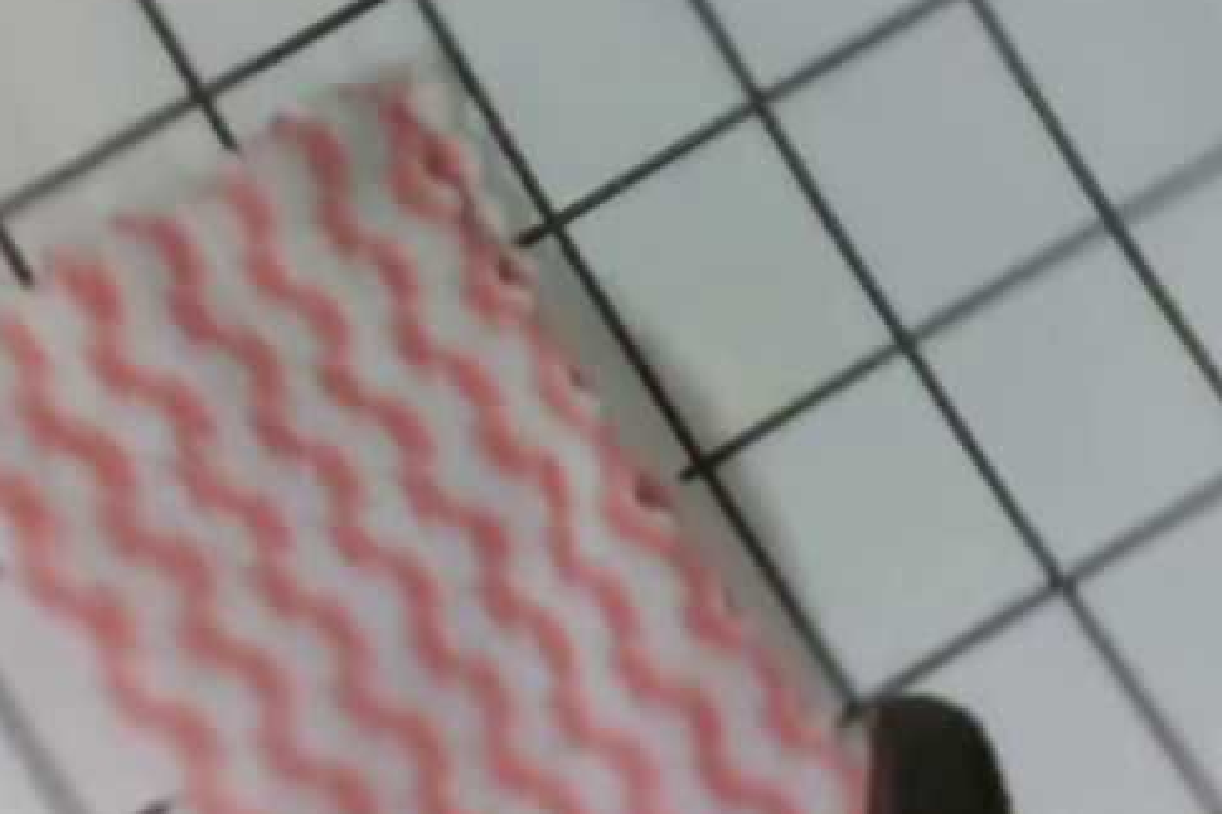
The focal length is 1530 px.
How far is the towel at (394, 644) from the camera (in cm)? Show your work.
Actual size ≈ 8.7 cm
Edge pixels: (179, 784), (640, 486)
Apparent size = √((640 − 179)² + (784 − 486)²) = 549 px
Depth = focal length × actual size ÷ apparent size = 1530 × 8.7 ÷ 549 = 24.2 cm
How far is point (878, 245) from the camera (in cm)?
25.3
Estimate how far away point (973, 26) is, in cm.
25.4
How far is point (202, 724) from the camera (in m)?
0.242
